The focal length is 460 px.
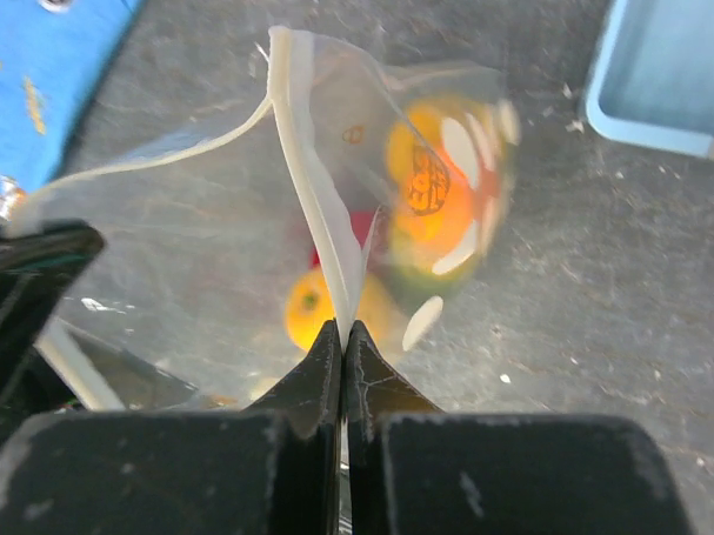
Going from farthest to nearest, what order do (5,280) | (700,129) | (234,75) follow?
(234,75) > (700,129) > (5,280)

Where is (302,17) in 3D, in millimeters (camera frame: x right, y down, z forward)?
(-42, -196, 359)

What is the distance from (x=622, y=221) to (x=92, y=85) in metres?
0.457

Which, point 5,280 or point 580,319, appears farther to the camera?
point 580,319

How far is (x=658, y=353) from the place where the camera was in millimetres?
346

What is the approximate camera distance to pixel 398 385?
9.1 centimetres

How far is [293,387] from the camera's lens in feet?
0.293

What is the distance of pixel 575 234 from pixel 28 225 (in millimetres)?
335

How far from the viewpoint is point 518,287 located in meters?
0.363

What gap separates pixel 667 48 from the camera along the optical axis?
302 mm

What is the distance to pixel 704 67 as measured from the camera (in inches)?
11.80

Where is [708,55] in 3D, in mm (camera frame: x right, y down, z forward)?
(226, -136, 298)

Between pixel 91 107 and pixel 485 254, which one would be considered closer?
pixel 485 254

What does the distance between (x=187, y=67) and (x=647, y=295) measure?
41.3 cm

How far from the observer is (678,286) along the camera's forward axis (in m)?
0.333

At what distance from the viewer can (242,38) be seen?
0.375m

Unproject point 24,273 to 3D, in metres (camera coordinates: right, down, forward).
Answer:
(-0.120, 0.002, 0.162)

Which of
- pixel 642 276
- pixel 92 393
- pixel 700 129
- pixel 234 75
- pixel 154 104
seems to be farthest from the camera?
pixel 154 104

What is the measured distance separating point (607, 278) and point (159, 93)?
40.3 centimetres

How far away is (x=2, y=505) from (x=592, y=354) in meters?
0.393

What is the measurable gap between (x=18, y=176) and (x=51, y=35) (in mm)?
147

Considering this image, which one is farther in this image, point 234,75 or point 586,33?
point 234,75

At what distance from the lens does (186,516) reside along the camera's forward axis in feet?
0.097
